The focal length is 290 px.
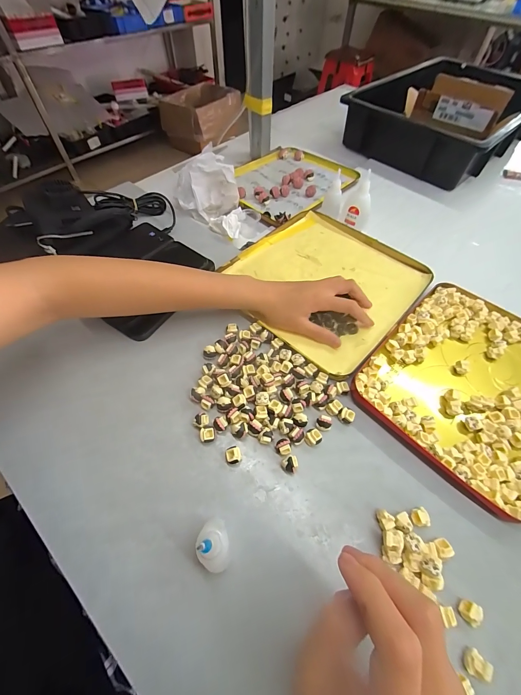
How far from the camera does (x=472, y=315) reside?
0.393m

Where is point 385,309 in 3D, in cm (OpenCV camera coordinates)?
(17.4, -5.3, 39.9)

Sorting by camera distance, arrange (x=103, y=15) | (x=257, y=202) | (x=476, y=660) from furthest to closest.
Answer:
(x=103, y=15) > (x=257, y=202) > (x=476, y=660)

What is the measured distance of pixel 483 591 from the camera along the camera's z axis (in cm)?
23.9

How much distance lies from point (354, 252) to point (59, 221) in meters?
0.436

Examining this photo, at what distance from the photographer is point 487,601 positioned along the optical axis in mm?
236

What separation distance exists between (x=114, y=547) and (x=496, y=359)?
467mm

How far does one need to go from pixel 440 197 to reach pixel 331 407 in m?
0.534

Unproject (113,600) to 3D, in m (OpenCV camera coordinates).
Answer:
(-0.117, 0.201, 0.228)

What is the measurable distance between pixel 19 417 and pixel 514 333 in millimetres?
607

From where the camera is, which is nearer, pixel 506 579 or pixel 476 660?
pixel 476 660

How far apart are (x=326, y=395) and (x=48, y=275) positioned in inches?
11.76

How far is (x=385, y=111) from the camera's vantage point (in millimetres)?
578

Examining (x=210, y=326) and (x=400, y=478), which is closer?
(x=400, y=478)

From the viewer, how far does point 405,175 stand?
0.614m

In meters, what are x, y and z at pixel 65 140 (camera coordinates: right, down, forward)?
(-1.261, -1.340, 1.855)

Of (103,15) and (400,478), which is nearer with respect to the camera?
(400,478)

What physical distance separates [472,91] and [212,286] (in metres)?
0.739

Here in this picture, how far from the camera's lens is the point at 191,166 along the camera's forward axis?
1.606 feet

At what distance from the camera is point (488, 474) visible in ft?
0.907

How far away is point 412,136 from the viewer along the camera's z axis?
1.891 feet

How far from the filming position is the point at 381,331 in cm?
37.5

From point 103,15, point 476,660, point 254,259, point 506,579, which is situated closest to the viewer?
point 476,660
